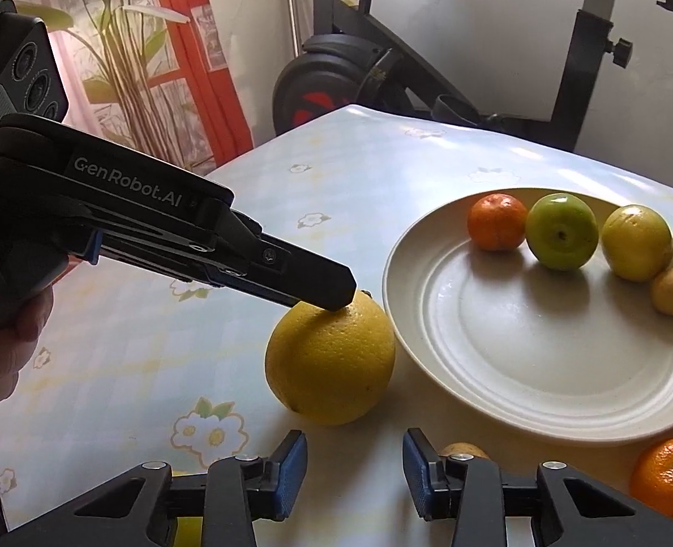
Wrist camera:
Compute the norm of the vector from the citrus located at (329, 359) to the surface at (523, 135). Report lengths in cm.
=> 75.0 centimetres
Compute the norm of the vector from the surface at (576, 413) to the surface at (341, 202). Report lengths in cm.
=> 25.3 centimetres
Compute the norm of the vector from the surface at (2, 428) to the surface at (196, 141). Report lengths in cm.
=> 67.1 centimetres
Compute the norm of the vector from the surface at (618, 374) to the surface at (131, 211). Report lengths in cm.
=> 21.6 centimetres
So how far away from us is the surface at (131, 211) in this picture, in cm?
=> 10.8 centimetres
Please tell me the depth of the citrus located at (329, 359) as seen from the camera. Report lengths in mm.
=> 159 millimetres
